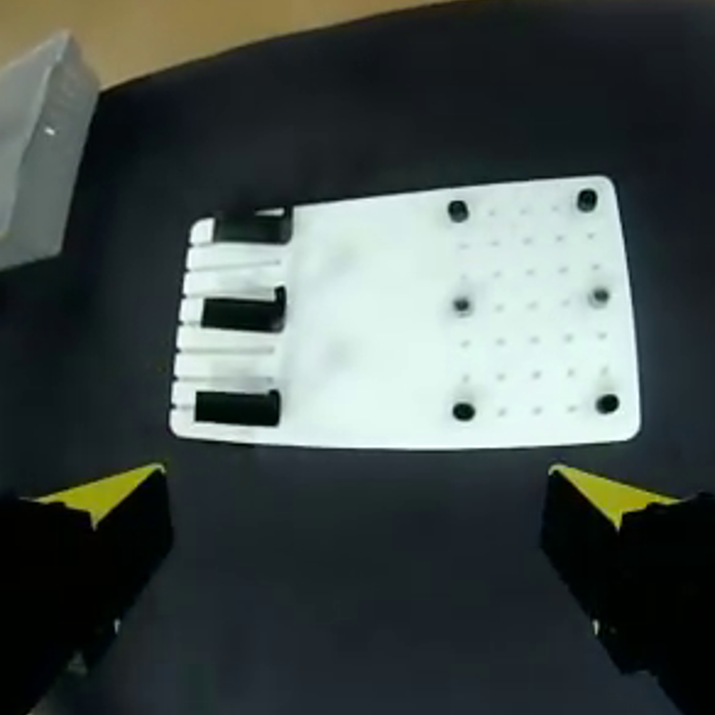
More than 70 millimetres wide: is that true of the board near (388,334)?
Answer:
Yep.
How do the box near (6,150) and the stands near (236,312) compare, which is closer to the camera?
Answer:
The stands.
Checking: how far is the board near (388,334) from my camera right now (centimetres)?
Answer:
30.9 centimetres.
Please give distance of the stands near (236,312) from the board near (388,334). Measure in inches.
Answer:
3.8 inches.
